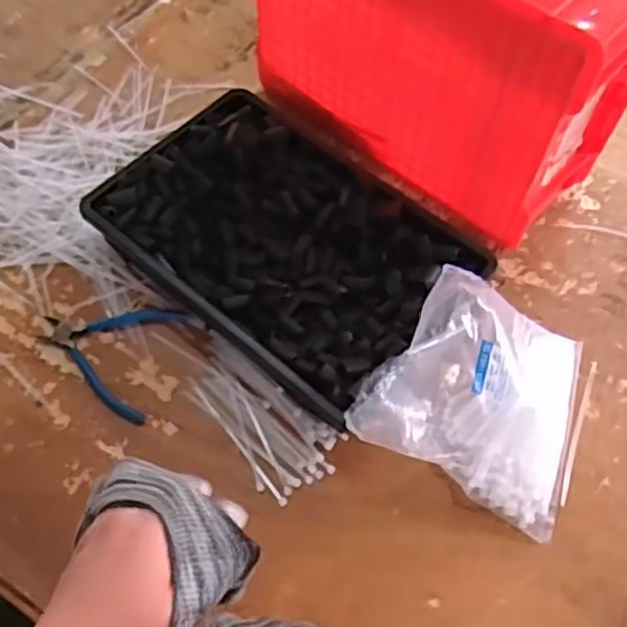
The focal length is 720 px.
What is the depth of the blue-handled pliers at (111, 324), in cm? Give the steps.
Opposite edges: (45, 318), (190, 318)
True span across the view ≈ 14.6 cm
Span in the image = 190 − 45 = 145 px
Depth = focal length × true span ÷ span in the image = 720 × 14.6 ÷ 145 = 72.5 cm
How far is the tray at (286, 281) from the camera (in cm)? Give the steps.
Opposite edges: (160, 139), (408, 344)
True span across the view ≈ 34.2 cm
Span in the image = √((408 − 160)² + (344 − 139)²) = 322 px
Depth = focal length × true span ÷ span in the image = 720 × 34.2 ÷ 322 = 76.5 cm
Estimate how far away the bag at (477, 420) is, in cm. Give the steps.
Opposite edges: (355, 397), (557, 514)
True span across the view ≈ 21.9 cm
Span in the image = √((557 − 355)² + (514 − 397)²) = 233 px
Depth = focal length × true span ÷ span in the image = 720 × 21.9 ÷ 233 = 67.7 cm
